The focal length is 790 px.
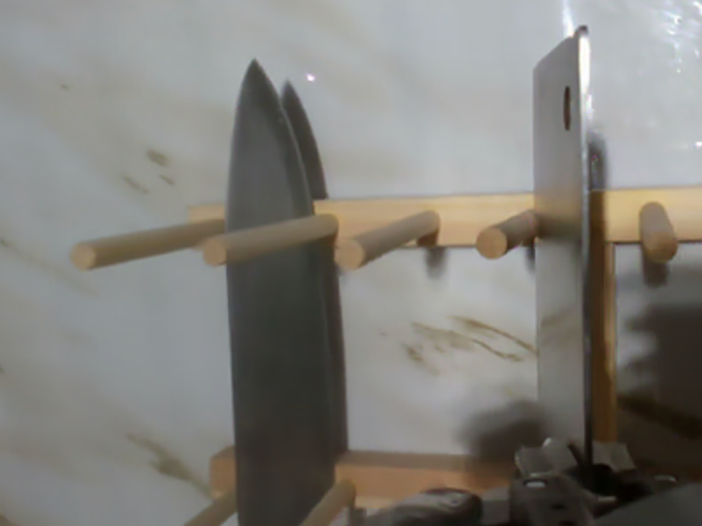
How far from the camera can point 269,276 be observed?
313 mm

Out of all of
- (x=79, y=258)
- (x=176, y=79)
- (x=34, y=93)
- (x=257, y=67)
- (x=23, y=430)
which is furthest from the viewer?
(x=23, y=430)

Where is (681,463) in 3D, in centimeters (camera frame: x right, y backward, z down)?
(13.3, -30.6, 8.1)

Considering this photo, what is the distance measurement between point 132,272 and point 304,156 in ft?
0.328

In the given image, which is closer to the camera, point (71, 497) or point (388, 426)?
point (388, 426)

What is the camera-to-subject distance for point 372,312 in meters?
0.341

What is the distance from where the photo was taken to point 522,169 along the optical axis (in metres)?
0.313

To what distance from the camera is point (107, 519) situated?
39.8 centimetres

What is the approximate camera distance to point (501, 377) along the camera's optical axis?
1.069 ft

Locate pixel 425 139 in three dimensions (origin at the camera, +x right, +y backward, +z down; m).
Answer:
(0.030, -0.324, -0.050)

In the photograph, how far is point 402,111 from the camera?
12.83 inches

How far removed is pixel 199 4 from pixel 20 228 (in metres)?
0.137

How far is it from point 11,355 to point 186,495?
0.360ft

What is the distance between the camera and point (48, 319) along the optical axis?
0.394 m

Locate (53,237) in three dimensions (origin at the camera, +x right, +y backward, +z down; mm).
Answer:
(-137, -387, -11)

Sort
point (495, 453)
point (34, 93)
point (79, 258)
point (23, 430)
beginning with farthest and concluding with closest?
point (23, 430) → point (34, 93) → point (495, 453) → point (79, 258)

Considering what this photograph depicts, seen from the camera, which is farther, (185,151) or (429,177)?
(185,151)

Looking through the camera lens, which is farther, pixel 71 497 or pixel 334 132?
pixel 71 497

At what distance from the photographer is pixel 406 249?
332 millimetres

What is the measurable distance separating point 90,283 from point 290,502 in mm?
143

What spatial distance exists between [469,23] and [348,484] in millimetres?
193

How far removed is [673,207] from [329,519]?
6.86 inches

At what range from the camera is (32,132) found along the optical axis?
0.384 m
